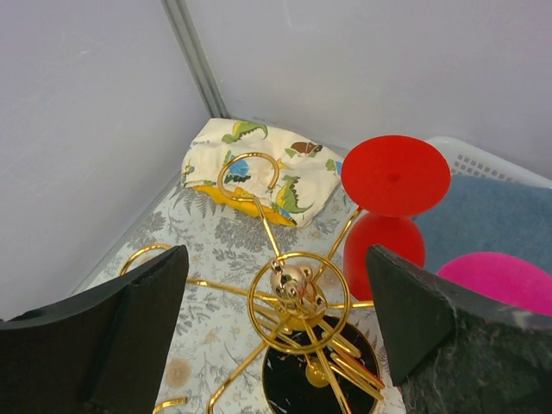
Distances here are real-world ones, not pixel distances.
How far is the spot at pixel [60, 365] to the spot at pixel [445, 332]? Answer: Roughly 84 mm.
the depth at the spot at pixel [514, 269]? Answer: Roughly 188 mm.
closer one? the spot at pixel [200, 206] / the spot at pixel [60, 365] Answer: The spot at pixel [60, 365].
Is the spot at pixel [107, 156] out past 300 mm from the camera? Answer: Yes.
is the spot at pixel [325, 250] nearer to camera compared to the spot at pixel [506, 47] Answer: No.
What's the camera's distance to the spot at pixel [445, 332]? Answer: Roughly 81 mm.
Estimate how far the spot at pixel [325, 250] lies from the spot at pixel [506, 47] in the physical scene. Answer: Roughly 361 mm.
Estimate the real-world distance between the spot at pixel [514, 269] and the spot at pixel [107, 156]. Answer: Roughly 627 mm.
